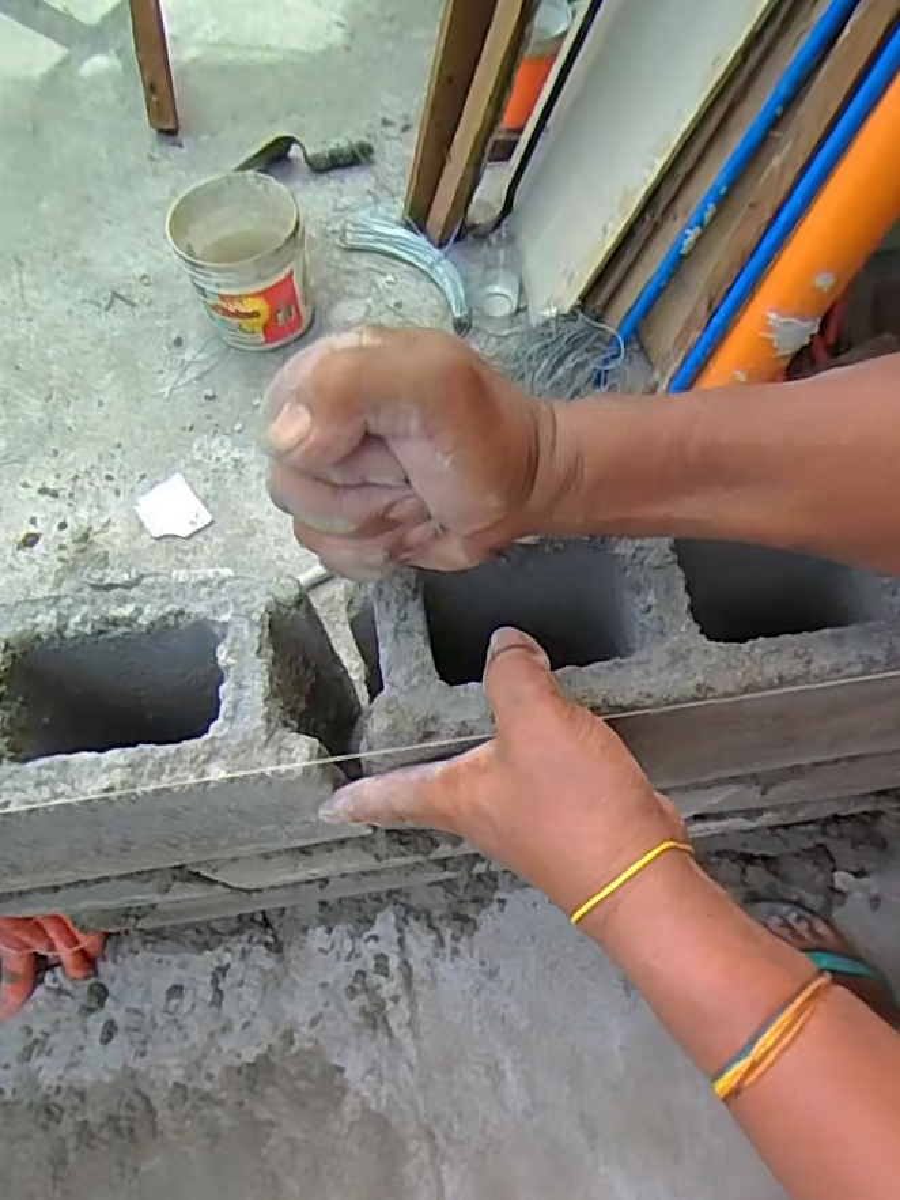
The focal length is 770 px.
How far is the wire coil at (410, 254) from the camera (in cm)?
135.6
